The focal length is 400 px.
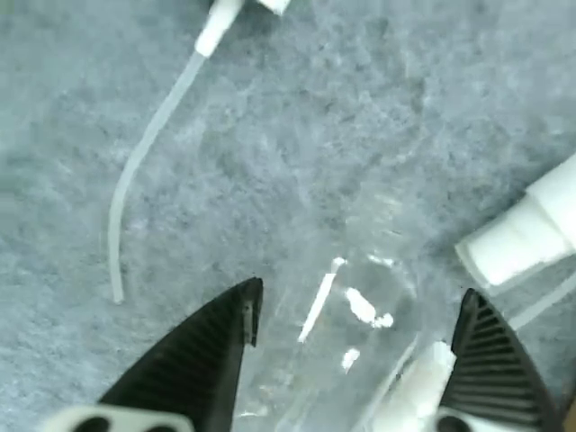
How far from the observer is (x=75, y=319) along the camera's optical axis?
0.482 feet

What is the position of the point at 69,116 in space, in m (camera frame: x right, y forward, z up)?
(-0.066, 0.117, 0.029)

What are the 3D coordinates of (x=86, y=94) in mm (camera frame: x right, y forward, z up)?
(-59, 114, 34)

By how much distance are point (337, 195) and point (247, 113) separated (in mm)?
36

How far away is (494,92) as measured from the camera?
11.0 cm

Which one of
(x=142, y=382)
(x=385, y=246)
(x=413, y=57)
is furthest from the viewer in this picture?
(x=385, y=246)

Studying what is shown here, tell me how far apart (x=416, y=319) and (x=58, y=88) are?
132 mm

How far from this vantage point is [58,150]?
121 millimetres

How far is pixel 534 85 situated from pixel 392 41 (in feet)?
0.130

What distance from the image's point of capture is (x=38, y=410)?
17.0cm

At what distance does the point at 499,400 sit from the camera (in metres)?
0.081

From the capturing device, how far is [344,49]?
107 millimetres

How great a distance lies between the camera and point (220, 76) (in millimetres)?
111

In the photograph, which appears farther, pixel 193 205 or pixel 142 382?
pixel 193 205

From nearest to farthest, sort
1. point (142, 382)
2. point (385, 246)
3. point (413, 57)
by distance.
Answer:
point (142, 382), point (413, 57), point (385, 246)

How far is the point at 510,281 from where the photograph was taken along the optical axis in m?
0.131

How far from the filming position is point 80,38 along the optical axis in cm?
10.9

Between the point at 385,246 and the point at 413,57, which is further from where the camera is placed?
the point at 385,246

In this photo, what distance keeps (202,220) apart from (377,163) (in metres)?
0.057

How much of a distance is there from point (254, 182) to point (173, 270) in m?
0.043

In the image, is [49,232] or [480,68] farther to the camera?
[49,232]

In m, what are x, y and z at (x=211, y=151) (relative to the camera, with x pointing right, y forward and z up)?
(-0.026, 0.119, 0.019)

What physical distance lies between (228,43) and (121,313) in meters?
0.099
